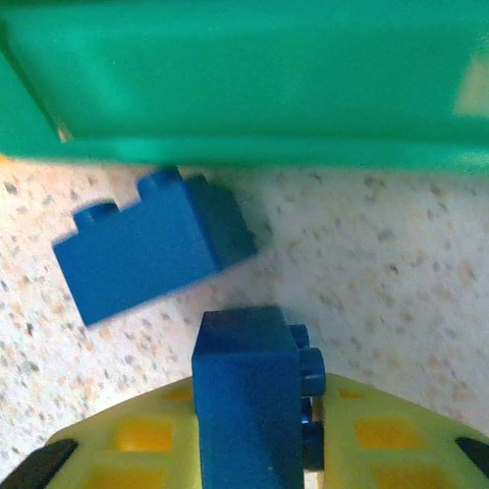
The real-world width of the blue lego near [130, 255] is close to 2cm.
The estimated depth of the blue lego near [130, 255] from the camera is 8cm.
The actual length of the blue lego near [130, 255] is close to 4cm.
